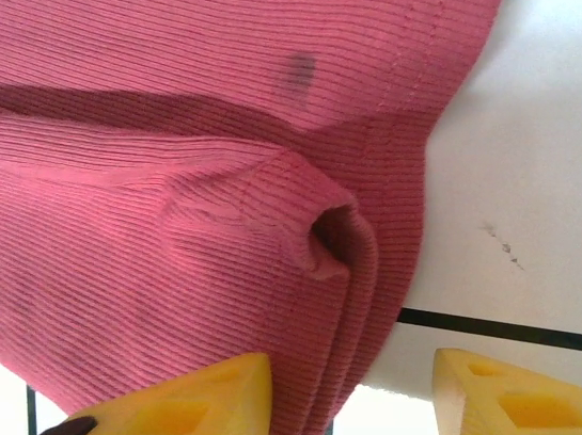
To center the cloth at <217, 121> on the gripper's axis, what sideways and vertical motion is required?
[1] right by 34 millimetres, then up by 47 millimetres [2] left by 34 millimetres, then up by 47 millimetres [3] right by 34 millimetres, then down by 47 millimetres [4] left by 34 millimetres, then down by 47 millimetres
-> [2] left by 34 millimetres, then up by 47 millimetres
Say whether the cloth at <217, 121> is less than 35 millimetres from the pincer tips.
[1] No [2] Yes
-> [1] No
